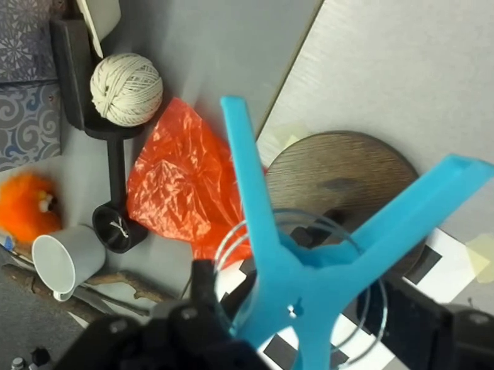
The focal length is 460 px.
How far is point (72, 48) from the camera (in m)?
0.541
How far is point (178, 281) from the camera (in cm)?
63.8
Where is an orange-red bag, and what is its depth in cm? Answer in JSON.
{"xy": [182, 205], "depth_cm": 55.5}
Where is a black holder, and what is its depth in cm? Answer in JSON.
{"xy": [121, 233], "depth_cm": 62.2}
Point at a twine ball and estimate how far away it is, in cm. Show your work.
Pixel: (126, 80)
Endpoints: (126, 53), (126, 126)
Apparent span = 126 - 53 = 73 px
Actual span ≈ 7.8 cm
Depth = focal length * actual span / apparent span = 460 * 7.8 / 73 = 49.2 cm
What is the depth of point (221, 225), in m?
0.543
